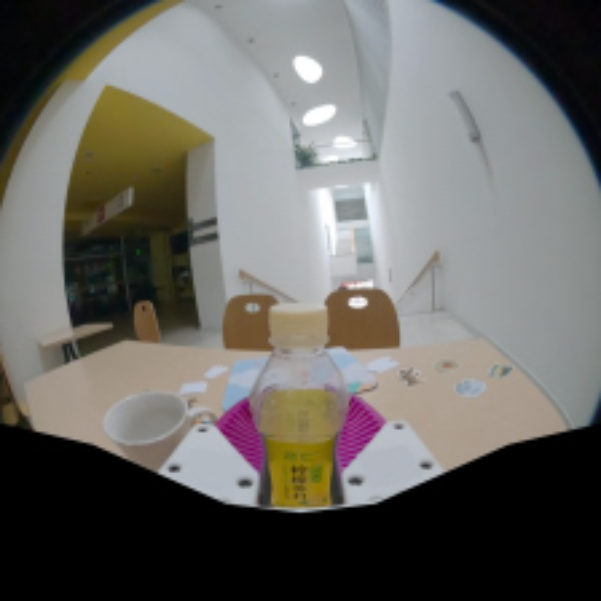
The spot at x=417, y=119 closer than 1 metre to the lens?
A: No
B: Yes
A
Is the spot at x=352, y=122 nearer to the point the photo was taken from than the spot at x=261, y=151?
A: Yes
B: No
B
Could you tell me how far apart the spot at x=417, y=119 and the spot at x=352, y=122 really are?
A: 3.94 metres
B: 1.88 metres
A
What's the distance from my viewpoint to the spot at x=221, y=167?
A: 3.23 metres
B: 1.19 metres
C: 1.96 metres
A
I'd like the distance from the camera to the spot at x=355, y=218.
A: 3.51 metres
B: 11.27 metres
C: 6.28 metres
C
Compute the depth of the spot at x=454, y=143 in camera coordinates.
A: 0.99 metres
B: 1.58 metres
B
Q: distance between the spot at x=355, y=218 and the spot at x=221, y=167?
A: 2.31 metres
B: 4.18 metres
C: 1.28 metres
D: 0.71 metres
B
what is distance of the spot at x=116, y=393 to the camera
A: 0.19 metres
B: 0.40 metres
B
